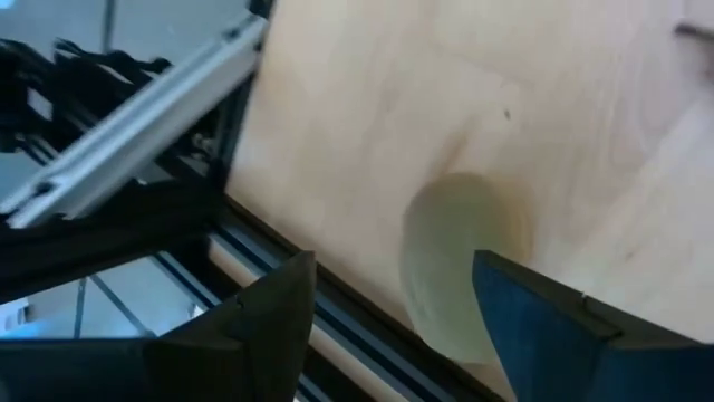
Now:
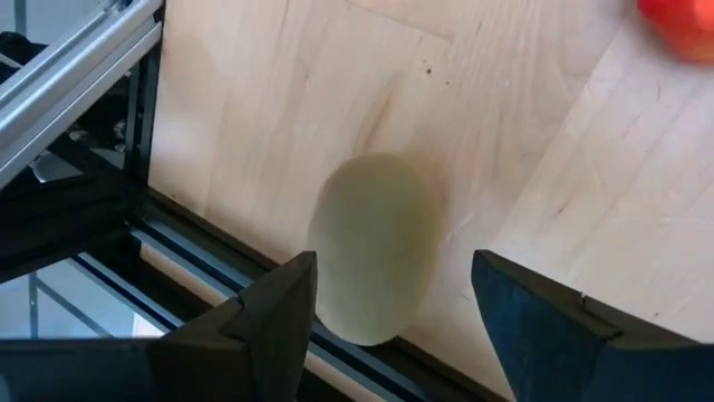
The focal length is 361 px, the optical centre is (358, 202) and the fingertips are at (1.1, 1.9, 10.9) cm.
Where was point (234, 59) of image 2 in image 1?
[323, 89]
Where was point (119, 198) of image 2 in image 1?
[201, 202]
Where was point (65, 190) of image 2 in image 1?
[158, 192]
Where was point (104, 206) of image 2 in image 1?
[188, 208]
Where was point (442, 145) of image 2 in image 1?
[518, 179]
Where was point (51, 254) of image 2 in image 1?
[136, 251]
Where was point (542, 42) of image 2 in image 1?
[622, 98]
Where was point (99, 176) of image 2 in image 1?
[186, 182]
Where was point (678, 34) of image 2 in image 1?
out of view
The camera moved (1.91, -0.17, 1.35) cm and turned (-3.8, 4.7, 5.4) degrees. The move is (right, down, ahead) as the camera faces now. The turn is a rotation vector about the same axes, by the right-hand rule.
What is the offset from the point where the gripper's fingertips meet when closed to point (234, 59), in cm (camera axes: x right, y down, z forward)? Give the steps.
Same point in image 1: (323, 89)
Lens distortion: small
Corrected for the turn = (323, 89) rotated by (3.8, -4.7, -5.4) degrees = (280, 66)
Shift in x = 280 - 234 = 46 px
Pixels from centre = 280 - 358 = -78 px
Depth = (focal length × move right - pixels from centre × move ahead) / shift = (361 × 1.91 - (-78) × 1.35) / 46 = (689.51 - (-105.3)) / 46 = 794.81 / 46 = 17.3 cm
Right of the camera = (x - centre x) × depth / focal length = (234 - 358) × 17.3 / 361 = -5.9 cm
Down from the camera = (y - centre y) × depth / focal length = (59 - 202) × 17.3 / 361 = -6.9 cm
From the fingertips = (right, down, depth) - fingertips = (-5.9, -6.9, 17.3) - (1.1, 1.9, 10.9) = (-7.0, -8.8, 6.4) cm
Is that point where the fingertips would close? no
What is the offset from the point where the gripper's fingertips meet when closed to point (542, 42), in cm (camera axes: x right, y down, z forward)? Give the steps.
Same point in image 1: (622, 98)
Lens distortion: small
Corrected for the turn = (622, 98) rotated by (3.8, -4.7, -5.4) degrees = (573, 55)
Shift in x = 573 - 542 = 31 px
Pixels from centre = 573 - 358 = 215 px
Depth = (focal length × move right - pixels from centre × move ahead) / shift = (361 × 1.91 - 215 × 1.35) / 31 = (689.51 - 290.25) / 31 = 399.26 / 31 = 12.9 cm
Right of the camera = (x - centre x) × depth / focal length = (542 - 358) × 12.9 / 361 = 6.6 cm
Down from the camera = (y - centre y) × depth / focal length = (42 - 202) × 12.9 / 361 = -5.7 cm
From the fingertips = (right, down, depth) - fingertips = (6.6, -5.7, 12.9) - (1.1, 1.9, 10.9) = (5.5, -7.6, 2.0) cm
Is that point where the fingertips would close? no
